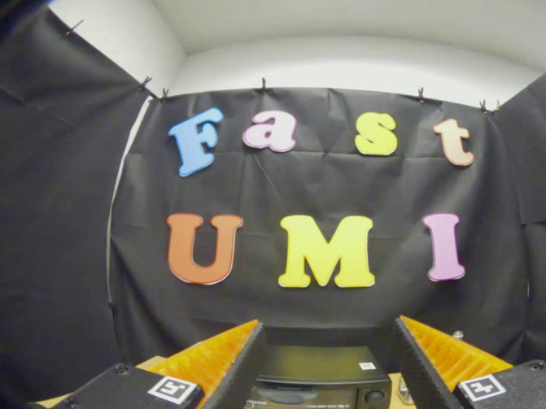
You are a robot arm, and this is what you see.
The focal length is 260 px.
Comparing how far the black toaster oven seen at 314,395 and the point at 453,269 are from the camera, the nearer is the black toaster oven seen at 314,395.
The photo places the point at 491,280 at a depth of 70.8 centimetres.
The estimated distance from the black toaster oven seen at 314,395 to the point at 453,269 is 75.1 centimetres.
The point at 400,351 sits 10.5 centimetres from the camera.
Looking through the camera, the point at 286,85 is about 125.8 centimetres away.
